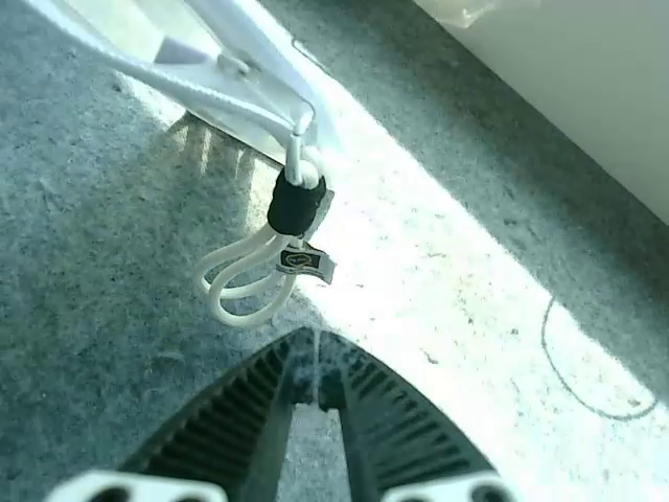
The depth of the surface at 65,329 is 9 in.
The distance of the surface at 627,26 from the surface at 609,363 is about 10 in.
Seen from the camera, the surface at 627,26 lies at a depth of 14 in.
